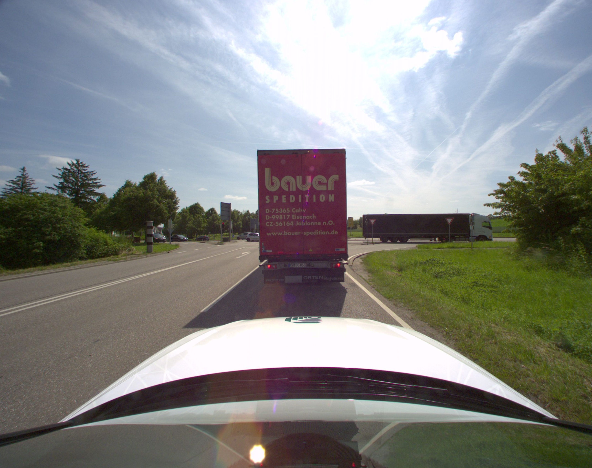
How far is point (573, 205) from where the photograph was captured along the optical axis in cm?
879

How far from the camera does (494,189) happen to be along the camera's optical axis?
40.0 ft

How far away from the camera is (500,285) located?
6902 millimetres

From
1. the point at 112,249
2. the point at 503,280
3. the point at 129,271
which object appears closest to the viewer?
the point at 503,280

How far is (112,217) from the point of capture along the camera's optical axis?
2993 cm

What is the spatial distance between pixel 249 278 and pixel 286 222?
2479mm

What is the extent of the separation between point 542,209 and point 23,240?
26.1m

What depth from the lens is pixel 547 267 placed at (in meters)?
7.98

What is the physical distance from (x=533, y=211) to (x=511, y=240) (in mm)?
2453

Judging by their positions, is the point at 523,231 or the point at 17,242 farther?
the point at 17,242

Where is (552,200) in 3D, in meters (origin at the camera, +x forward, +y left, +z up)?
(9.33, -10.62, 1.33)

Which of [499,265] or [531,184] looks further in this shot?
[531,184]

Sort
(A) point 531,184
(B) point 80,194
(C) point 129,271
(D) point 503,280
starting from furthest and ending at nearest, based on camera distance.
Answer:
(B) point 80,194 > (A) point 531,184 > (C) point 129,271 > (D) point 503,280

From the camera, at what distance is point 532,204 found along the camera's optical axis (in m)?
10.2

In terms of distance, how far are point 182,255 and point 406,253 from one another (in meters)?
16.4

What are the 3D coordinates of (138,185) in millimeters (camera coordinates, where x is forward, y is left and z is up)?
(29156, 21322, 6129)

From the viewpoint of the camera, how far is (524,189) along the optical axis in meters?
11.0

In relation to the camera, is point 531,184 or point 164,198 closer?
point 531,184

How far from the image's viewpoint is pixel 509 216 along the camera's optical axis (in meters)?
11.0

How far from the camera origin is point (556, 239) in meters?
9.27

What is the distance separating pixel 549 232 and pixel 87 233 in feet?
89.2

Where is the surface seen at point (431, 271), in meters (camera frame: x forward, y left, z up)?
(9.27, -5.49, -1.62)

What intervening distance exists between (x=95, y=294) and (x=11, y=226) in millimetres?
13670
